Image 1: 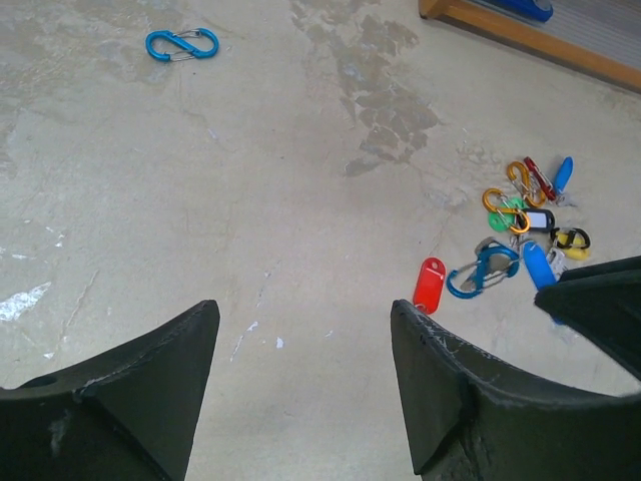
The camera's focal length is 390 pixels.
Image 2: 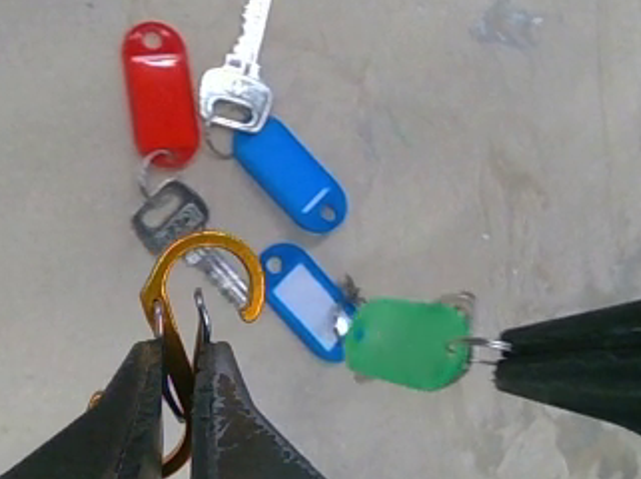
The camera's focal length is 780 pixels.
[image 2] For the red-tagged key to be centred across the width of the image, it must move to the right.
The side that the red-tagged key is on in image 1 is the right.
